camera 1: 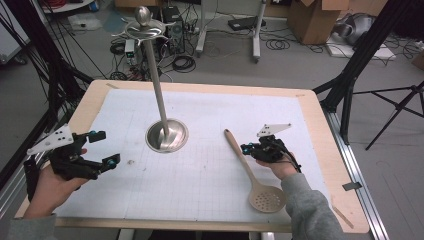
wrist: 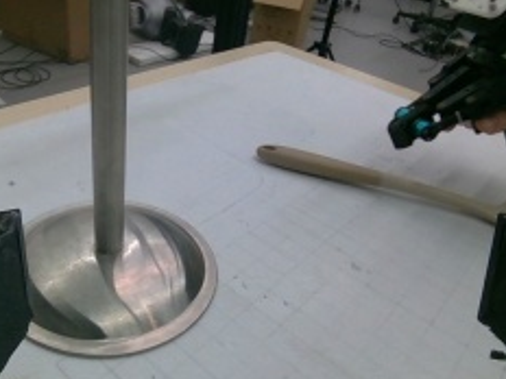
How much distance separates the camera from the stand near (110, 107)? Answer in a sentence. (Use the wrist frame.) The estimated depth of the stand near (110, 107) from the camera is 0.244 m.
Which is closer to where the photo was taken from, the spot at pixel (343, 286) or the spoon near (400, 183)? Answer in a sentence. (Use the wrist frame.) Of the spoon near (400, 183) and the spot at pixel (343, 286), the one nearer the lens is the spot at pixel (343, 286).
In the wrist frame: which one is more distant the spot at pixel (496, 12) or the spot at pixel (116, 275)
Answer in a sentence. Between the spot at pixel (496, 12) and the spot at pixel (116, 275), the object deeper in the scene is the spot at pixel (496, 12).
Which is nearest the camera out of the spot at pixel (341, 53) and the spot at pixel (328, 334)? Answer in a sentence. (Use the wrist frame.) Comparing how far the spot at pixel (341, 53) and the spot at pixel (328, 334) are from the camera, the nearer is the spot at pixel (328, 334).
